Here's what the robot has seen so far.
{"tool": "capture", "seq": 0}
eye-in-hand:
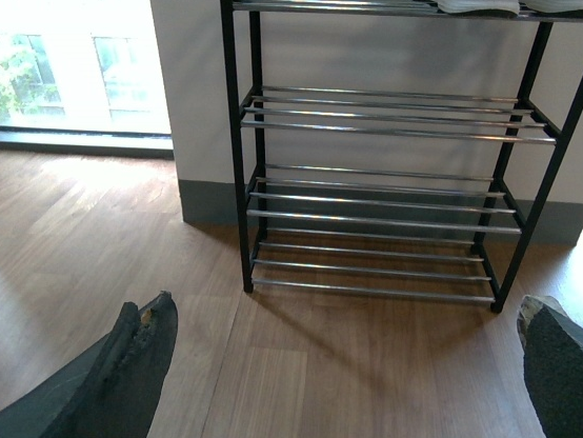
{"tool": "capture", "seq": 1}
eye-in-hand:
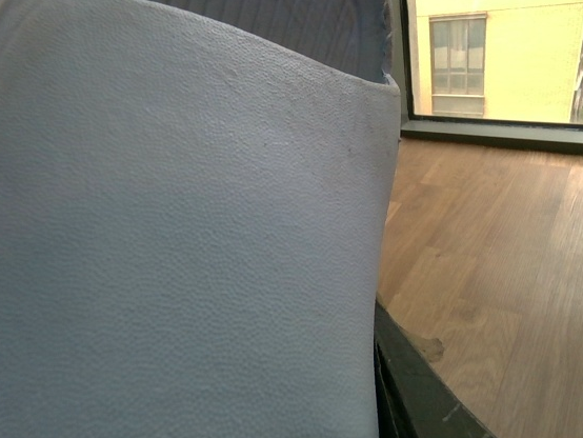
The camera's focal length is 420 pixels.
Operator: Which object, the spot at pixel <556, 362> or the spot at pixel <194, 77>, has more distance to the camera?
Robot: spot at pixel <556, 362>
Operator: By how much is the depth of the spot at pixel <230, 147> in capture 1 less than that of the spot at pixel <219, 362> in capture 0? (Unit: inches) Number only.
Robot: 25.1
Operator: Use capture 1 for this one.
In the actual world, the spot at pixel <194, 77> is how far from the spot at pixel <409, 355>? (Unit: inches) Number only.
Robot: 2.3
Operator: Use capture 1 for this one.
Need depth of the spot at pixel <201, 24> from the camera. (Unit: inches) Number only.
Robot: 2.7
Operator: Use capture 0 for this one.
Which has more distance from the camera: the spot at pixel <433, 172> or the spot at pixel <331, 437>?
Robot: spot at pixel <433, 172>
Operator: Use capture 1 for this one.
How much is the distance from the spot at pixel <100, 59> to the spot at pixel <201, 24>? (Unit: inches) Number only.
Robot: 0.7
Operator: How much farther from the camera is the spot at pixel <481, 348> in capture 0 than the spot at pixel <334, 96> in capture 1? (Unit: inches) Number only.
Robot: 25.2
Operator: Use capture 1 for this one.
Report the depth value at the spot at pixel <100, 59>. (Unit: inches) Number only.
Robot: 2.6
